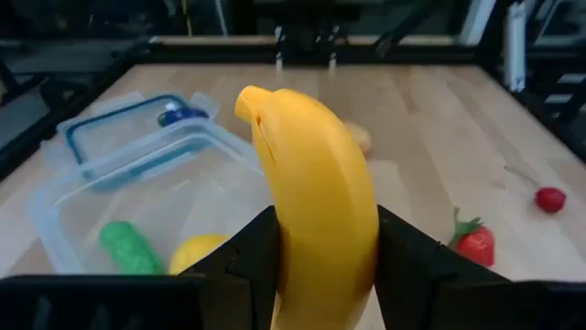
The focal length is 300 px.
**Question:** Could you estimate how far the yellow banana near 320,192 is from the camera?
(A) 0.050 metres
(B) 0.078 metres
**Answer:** (B) 0.078 metres

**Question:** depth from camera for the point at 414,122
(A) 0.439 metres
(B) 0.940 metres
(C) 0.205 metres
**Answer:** (A) 0.439 metres

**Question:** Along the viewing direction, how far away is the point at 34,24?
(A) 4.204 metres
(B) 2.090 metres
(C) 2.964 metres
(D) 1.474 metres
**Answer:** (C) 2.964 metres

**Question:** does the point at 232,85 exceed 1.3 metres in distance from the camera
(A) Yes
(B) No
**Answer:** (B) No

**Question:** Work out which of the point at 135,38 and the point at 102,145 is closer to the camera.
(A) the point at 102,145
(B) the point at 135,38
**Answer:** (A) the point at 102,145

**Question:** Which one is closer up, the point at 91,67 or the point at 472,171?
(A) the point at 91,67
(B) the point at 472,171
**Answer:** (B) the point at 472,171

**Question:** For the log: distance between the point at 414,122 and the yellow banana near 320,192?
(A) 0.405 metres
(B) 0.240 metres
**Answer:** (A) 0.405 metres

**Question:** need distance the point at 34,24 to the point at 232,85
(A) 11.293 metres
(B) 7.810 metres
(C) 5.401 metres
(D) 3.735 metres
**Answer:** (D) 3.735 metres

